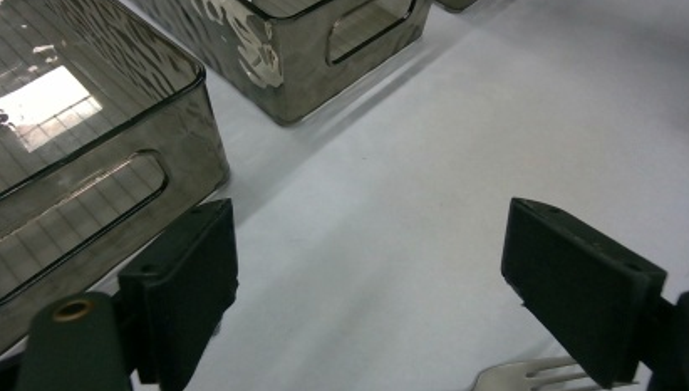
measured depth of point [153, 306] ... 0.06 m
depth at point [549, 51] ... 0.30 m
point [145, 41] distance to camera ... 0.17 m
point [498, 9] observed depth ... 0.32 m
